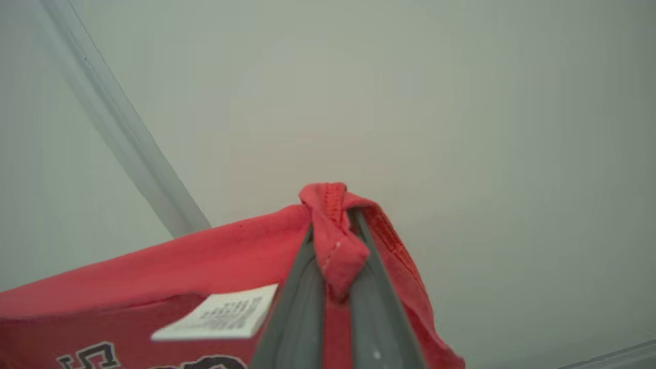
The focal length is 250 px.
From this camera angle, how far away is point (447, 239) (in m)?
0.408

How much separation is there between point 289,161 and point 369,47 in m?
0.194

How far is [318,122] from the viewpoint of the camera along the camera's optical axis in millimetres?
371

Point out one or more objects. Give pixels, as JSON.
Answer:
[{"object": "bunched red hem", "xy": [337, 251]}]

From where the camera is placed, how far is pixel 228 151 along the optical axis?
39.8cm

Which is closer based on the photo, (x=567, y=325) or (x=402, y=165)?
(x=402, y=165)

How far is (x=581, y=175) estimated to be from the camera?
359 millimetres

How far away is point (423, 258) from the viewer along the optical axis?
0.420m

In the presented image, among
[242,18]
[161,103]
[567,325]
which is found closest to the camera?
[242,18]

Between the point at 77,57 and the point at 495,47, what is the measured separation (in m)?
0.601

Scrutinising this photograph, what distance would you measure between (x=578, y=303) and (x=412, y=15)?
0.547 meters

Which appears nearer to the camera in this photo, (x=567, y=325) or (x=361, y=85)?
(x=361, y=85)

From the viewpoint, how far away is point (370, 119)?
0.364 m

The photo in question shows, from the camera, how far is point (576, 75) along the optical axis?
12.62 inches

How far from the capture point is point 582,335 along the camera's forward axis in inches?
17.37

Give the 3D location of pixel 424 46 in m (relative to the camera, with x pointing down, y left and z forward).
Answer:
(-0.178, -0.127, 0.327)

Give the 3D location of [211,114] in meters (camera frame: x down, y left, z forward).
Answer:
(-0.104, 0.174, 0.381)

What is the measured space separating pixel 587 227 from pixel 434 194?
0.249 metres
